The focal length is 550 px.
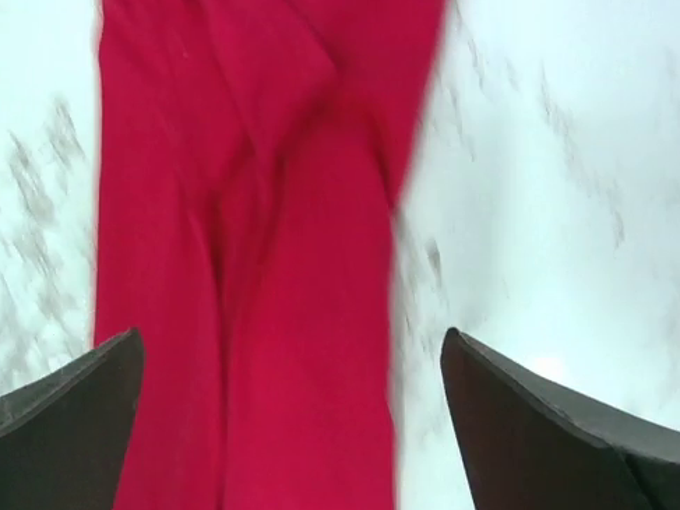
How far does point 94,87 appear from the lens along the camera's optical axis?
0.37m

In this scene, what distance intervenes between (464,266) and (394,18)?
14.3cm

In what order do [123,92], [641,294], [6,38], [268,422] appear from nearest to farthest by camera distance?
[641,294] < [268,422] < [123,92] < [6,38]

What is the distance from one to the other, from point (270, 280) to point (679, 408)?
0.22 meters

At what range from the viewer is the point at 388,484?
31.1 cm

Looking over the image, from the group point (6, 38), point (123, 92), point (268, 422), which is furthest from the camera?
point (6, 38)

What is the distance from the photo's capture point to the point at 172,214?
0.34 meters

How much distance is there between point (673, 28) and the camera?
290 mm

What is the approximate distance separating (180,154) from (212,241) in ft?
0.19

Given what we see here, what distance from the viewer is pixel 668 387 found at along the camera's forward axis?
284 mm

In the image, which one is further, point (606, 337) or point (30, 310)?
point (30, 310)

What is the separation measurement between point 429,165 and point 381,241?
50 mm

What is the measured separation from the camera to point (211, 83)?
0.34m

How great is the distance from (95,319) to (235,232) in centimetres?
12.0

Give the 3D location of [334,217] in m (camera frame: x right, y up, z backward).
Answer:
(-0.004, 0.022, -0.316)

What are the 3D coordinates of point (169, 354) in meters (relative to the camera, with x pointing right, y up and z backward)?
(-0.109, -0.063, -0.339)

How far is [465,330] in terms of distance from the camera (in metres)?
0.31

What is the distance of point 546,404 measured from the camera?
3.76 inches

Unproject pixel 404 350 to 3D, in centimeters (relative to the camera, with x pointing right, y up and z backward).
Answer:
(3.6, -5.4, -31.5)

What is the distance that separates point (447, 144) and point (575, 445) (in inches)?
9.86

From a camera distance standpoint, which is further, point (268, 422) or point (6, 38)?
point (6, 38)

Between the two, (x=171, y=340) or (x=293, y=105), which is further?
(x=171, y=340)

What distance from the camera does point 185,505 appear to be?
1.097ft
